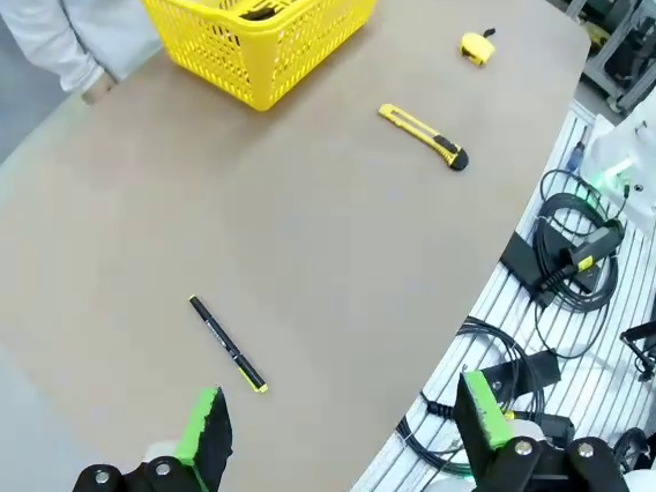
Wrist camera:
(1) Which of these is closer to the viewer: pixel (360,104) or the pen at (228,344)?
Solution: the pen at (228,344)
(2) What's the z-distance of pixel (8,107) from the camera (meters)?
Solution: 1.536 m
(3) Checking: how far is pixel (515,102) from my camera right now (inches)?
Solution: 24.5 in
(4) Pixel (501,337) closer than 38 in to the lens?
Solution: yes
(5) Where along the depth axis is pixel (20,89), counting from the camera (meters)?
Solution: 1.579 m
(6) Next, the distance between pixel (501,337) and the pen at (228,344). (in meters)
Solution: 0.415 m
